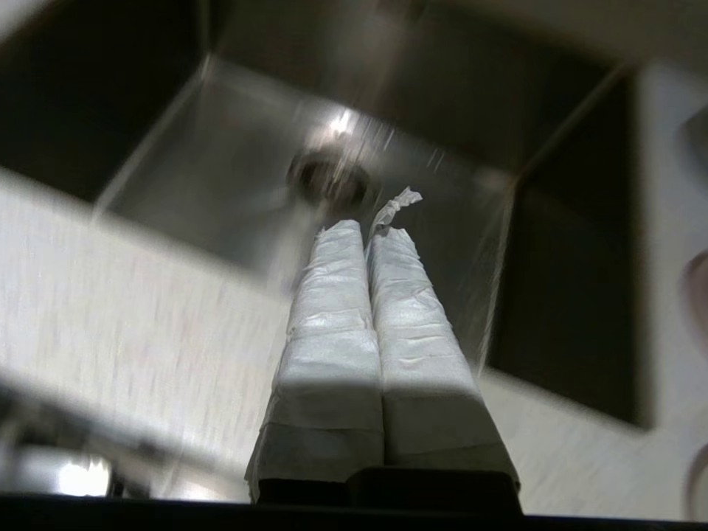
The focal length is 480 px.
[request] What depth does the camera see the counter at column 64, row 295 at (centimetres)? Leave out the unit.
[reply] 23.8
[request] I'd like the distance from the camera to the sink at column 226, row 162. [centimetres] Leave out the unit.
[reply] 58.3
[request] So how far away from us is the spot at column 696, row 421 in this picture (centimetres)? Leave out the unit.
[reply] 30.0
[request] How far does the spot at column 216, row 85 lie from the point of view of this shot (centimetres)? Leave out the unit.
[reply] 63.8
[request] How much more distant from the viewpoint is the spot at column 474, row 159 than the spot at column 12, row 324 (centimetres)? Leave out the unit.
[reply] 41.6
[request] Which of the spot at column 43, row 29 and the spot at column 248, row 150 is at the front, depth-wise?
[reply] spot at column 43, row 29
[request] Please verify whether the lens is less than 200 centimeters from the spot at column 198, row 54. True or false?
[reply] True.
